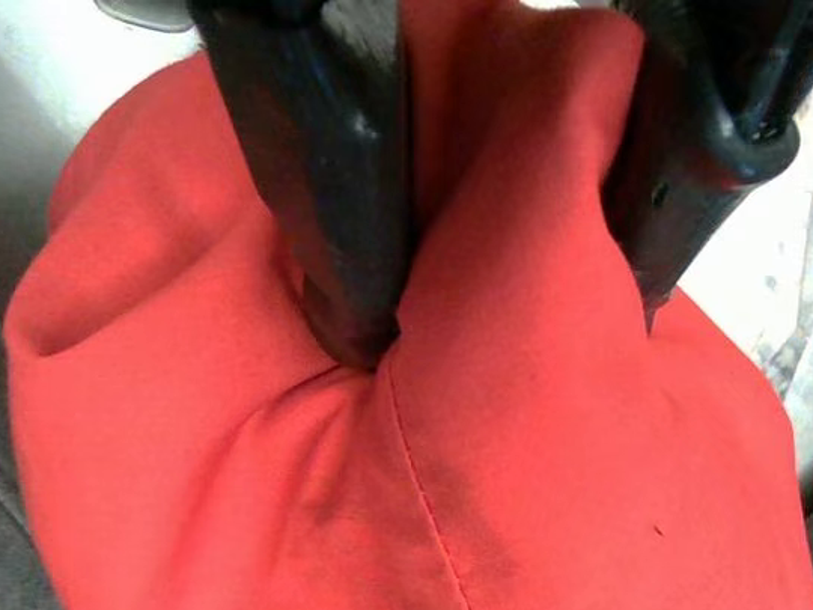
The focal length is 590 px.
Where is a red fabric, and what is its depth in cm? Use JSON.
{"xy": [538, 520], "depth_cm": 7.0}
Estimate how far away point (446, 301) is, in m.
0.06
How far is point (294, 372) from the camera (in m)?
0.09
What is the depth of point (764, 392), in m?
0.14
